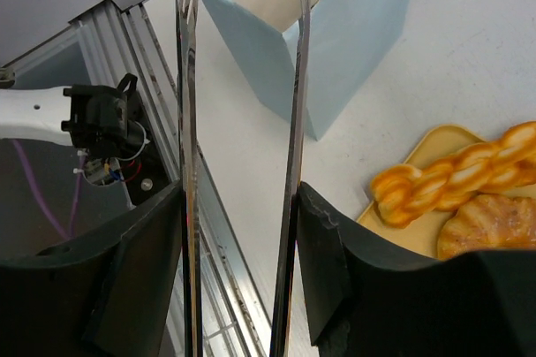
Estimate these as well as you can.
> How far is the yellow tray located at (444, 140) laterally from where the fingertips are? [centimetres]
right: 25.1 centimeters
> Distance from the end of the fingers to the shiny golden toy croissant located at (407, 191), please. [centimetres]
around 33.1 centimeters
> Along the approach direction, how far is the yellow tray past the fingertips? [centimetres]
around 21.3 centimeters
